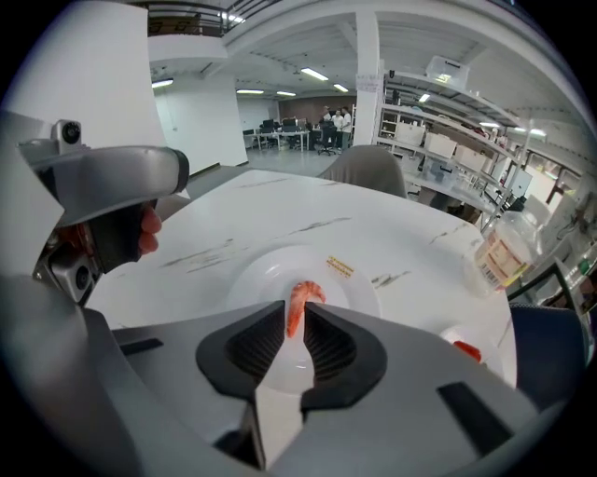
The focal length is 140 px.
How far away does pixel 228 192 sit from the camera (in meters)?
0.346

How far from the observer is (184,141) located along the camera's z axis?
97.81 inches

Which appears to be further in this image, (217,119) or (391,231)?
(217,119)

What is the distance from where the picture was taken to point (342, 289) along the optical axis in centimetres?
15.6

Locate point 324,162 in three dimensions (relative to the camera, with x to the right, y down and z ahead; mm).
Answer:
(829, -2208, 3900)

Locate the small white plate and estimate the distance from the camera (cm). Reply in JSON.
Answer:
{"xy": [265, 271], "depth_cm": 17.2}

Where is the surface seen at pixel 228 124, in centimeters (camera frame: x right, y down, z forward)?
(-195.4, -319.3, 315.3)

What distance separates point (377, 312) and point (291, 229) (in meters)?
0.167

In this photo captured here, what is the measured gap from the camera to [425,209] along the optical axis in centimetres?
25.1

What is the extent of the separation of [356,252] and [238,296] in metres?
0.164

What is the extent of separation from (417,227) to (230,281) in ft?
1.051

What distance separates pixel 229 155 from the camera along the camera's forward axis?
3622 millimetres

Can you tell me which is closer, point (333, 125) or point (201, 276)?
point (201, 276)

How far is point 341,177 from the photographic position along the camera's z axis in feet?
2.028

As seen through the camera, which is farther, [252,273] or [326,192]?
[326,192]

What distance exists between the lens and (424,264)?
0.530 feet

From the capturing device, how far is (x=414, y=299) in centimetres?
13.1

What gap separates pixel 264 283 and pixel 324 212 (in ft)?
0.538

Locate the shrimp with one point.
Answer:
(299, 303)
